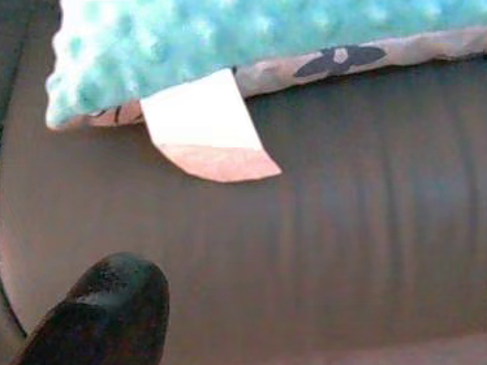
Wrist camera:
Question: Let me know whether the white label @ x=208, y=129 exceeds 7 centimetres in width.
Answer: no

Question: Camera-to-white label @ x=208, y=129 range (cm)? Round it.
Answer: 24

